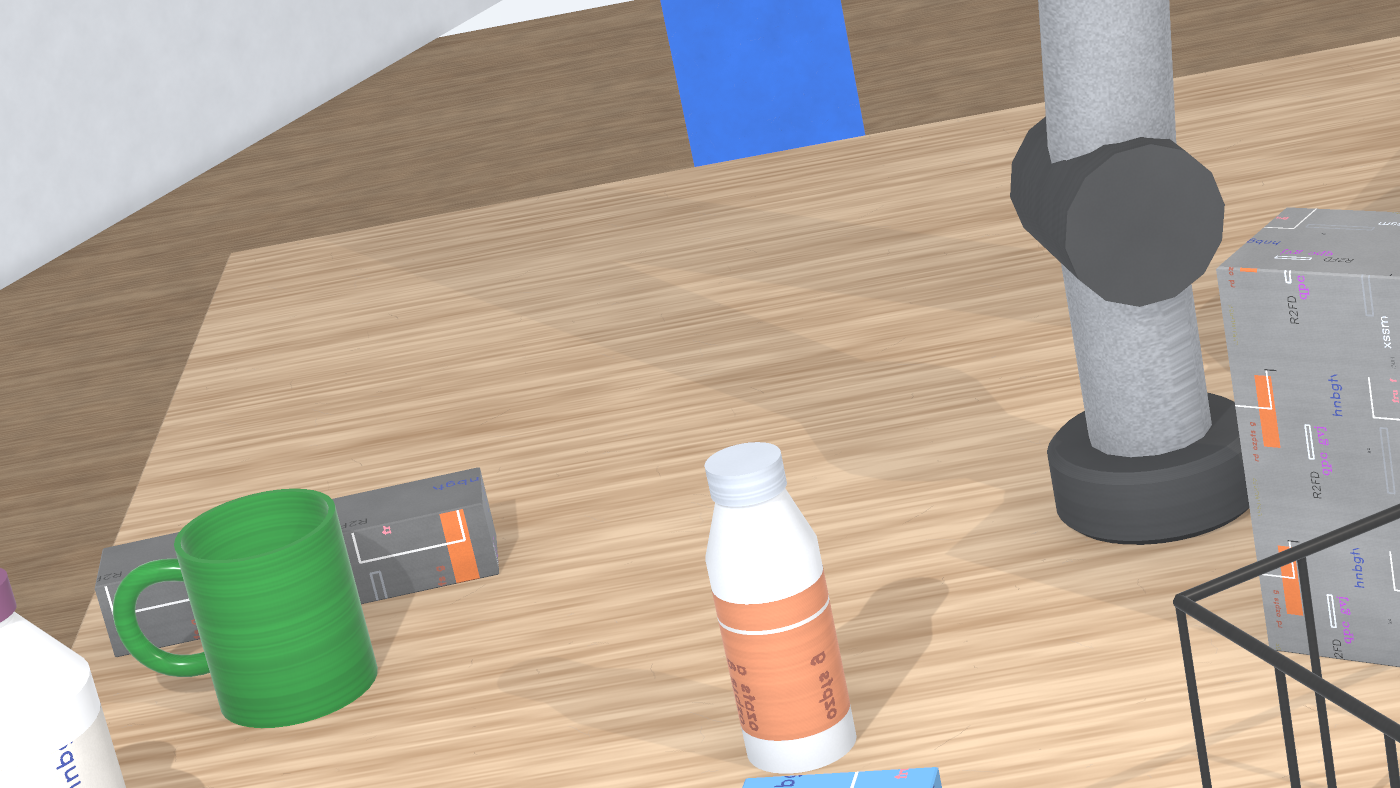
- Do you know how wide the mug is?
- To grasp the mug, the gripper must open about 0.11 m.
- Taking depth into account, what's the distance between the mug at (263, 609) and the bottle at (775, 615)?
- The mug at (263, 609) and the bottle at (775, 615) sit about 0.25 m from each other.
